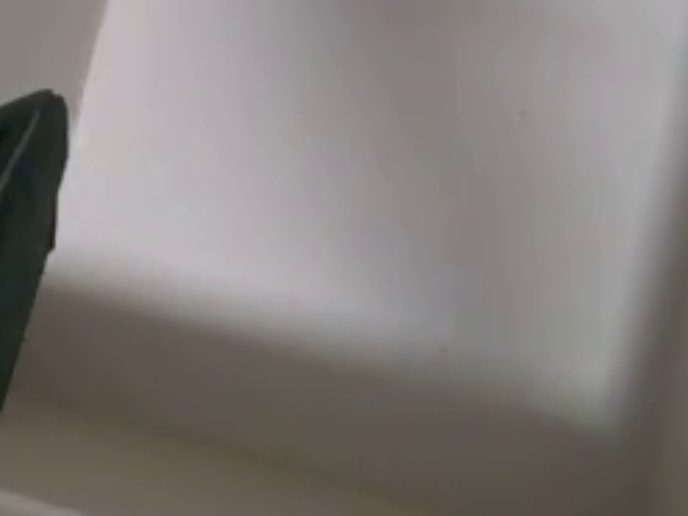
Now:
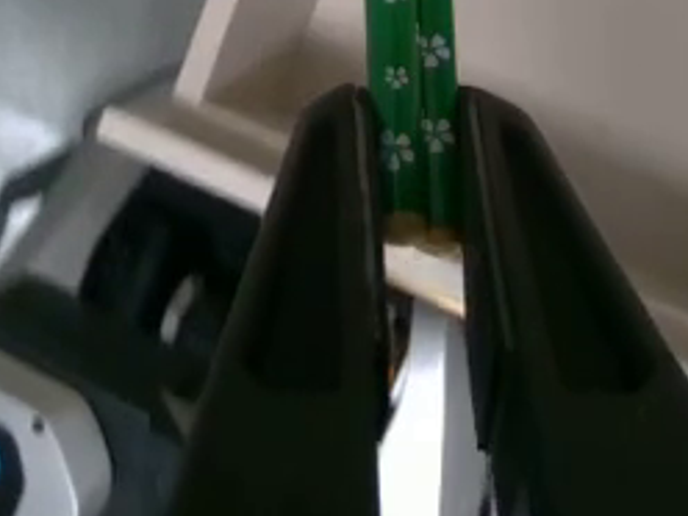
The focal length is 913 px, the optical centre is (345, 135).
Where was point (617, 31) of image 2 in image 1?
[451, 227]
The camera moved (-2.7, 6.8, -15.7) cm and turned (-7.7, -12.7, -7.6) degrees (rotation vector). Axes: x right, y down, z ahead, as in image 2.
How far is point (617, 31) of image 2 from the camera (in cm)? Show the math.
In image 1: (451, 227)
Lens distortion: small
With the camera's turn undone = (451, 227) rotated by (7.7, 12.7, 7.6) degrees = (658, 133)
Shift in y = 133 - 31 = 102 px
Pixels from centre = 133 - 135 = -2 px
Depth = (focal length · move down - pixels from centre · move ahead) / shift = (913 · 6.8 - (-2) · (-15.7)) / 102 = (6208.4 - 31.4) / 102 = 6177 / 102 = 60.6 cm
